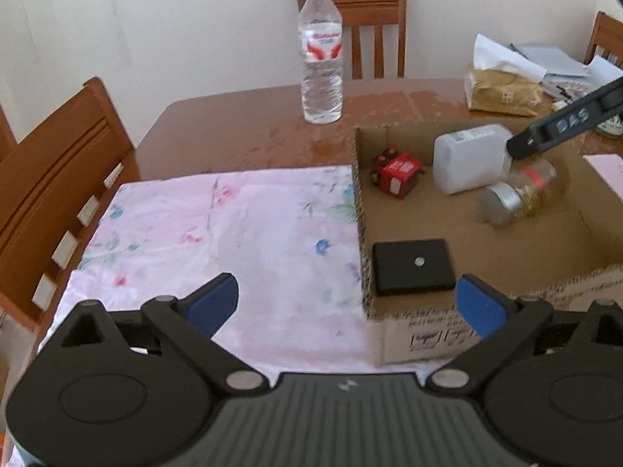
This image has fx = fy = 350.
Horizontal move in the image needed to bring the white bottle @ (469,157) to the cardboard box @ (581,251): right.
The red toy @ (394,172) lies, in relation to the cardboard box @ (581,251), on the left side of it in the image.
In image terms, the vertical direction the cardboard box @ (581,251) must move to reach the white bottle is up.
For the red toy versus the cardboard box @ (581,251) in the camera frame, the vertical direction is up.
